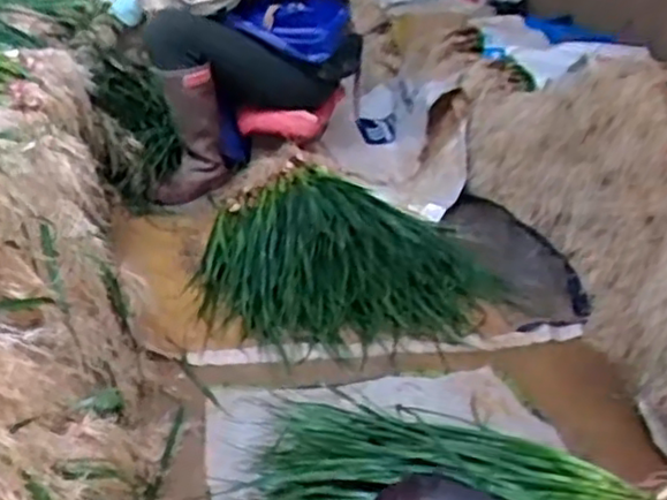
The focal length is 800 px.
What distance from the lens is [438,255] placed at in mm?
1671

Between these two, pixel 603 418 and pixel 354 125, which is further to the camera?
pixel 354 125

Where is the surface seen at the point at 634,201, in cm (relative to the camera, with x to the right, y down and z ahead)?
(57.6, -9.4, 154.1)

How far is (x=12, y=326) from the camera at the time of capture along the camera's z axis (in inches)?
30.20

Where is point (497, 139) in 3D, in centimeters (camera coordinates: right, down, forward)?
(41.0, -27.6, 200.9)

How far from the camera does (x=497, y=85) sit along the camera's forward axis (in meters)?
2.193

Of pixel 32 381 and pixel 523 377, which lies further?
pixel 523 377

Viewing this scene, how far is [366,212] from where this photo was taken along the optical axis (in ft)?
5.329

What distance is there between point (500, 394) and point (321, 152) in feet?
2.920

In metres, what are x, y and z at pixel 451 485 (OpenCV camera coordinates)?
(0.078, 0.156, 0.528)

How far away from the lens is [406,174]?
7.164 feet

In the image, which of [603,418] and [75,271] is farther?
[603,418]

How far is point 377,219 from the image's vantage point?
5.388ft

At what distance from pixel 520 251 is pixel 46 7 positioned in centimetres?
137.7

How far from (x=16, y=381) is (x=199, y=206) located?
1.233 metres

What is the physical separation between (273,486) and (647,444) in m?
0.609

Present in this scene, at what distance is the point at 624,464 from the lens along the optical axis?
124.3 centimetres

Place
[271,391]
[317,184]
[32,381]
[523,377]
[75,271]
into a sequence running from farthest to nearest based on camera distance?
[317,184] → [523,377] → [271,391] → [75,271] → [32,381]

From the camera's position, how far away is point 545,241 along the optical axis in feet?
5.851

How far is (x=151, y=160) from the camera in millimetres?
1915

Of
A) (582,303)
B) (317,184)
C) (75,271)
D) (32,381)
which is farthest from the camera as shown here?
(317,184)

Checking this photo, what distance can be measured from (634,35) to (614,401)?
3.935ft

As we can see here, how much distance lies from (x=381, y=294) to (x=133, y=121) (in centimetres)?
83.7
